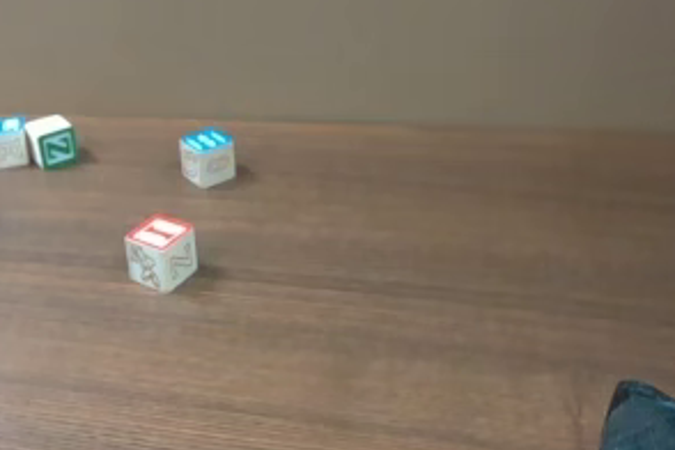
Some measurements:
Operator: Would you mind estimating how wide the pale cube at pixel (161, 239) is (metres)? Answer in a sentence.
Robot: My estimate is 0.040 m.
Operator: Checking: how far is the pale cube at pixel (161, 239) from my camera right now (metres)? Tell me briefly.
Robot: About 0.419 m from the camera.
